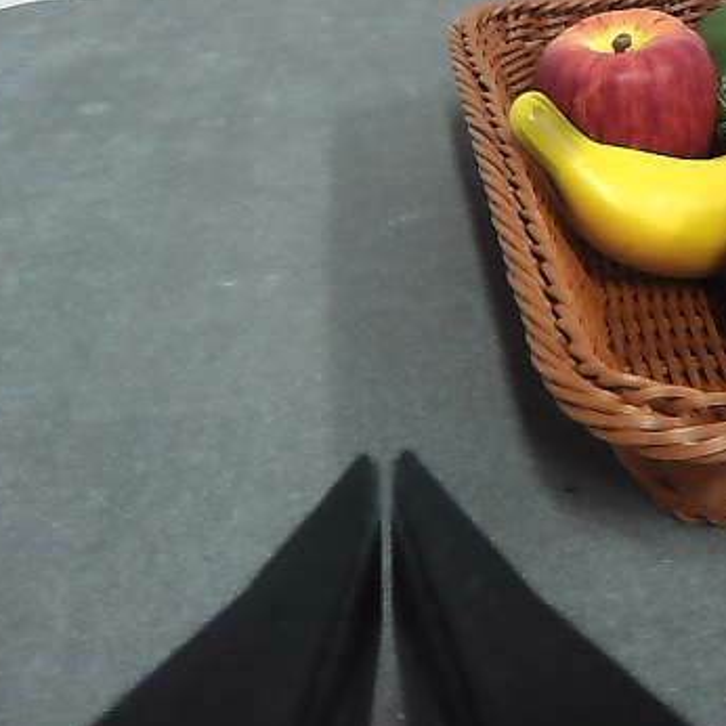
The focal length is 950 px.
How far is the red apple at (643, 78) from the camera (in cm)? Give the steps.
Actual size ≈ 6.6 cm
Endpoints: (539, 58), (716, 93)
Size in the image = √((716 − 539)² + (93 − 58)²) = 180 px
Depth = focal length × actual size / size in the image = 950 × 6.6 / 180 = 34.8 cm
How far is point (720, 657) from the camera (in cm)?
22.7
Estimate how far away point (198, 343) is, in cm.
34.7
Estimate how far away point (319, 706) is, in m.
0.078
